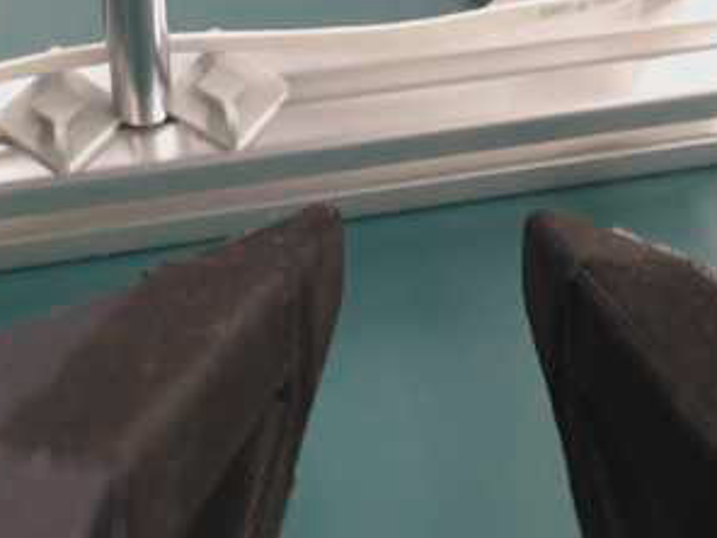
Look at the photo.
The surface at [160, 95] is 36 millimeters above the table.
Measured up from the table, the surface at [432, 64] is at 26 millimeters.
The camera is 280 millimeters above the table.
